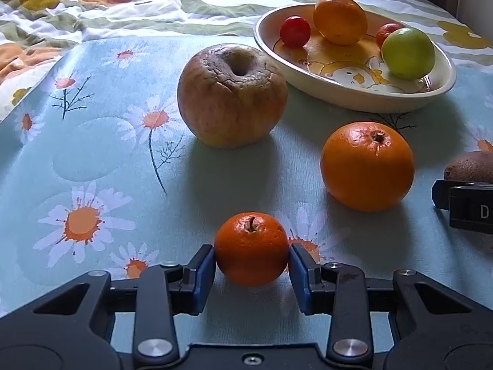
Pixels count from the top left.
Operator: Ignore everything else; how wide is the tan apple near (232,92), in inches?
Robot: 2.7 in
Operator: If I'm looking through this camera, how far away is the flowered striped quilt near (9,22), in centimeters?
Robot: 76.3 cm
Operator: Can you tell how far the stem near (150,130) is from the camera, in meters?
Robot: 0.243 m
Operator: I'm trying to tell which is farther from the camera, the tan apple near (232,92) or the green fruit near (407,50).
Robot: the green fruit
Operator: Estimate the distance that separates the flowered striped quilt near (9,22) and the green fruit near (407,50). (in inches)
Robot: 43.9 in
